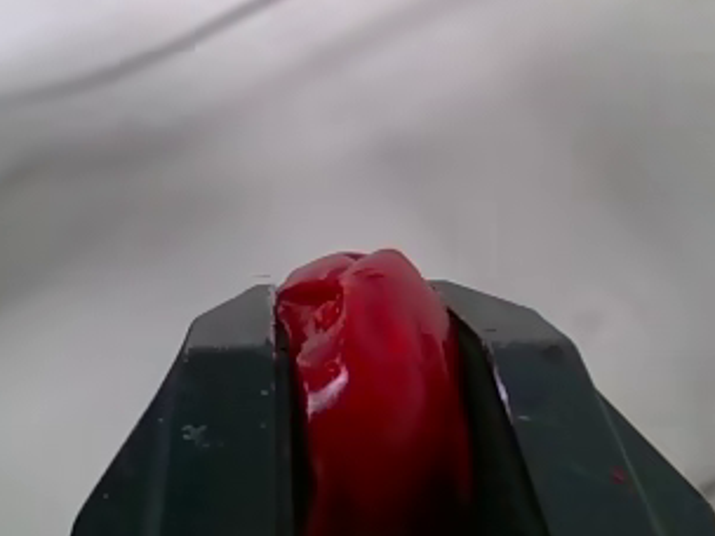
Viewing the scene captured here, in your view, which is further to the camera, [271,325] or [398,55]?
[398,55]

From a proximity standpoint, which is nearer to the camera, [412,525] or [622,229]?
[412,525]

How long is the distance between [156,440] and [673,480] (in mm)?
37

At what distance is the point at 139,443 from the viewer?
0.224ft

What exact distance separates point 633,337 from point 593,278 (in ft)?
0.050

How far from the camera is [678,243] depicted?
0.653 ft

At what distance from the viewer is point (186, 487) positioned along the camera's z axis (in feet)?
0.203

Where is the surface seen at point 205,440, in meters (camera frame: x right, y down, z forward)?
(-0.011, 0.012, 0.065)

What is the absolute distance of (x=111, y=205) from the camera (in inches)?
9.58

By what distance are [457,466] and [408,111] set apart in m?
0.167

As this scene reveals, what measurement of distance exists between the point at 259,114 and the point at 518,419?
0.187m

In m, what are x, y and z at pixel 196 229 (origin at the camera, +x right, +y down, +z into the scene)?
(-0.041, -0.010, 0.233)

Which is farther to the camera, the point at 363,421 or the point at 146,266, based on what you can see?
the point at 146,266

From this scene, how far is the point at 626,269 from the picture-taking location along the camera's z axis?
7.84 inches

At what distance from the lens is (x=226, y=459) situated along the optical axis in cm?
6.4

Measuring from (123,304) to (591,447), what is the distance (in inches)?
6.96

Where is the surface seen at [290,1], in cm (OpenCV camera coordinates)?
(-1.9, -7.6, 26.0)

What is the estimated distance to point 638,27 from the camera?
0.739 ft

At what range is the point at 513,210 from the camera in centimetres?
21.2

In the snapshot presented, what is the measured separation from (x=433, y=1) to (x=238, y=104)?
59 mm

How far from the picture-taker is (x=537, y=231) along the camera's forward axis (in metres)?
0.208
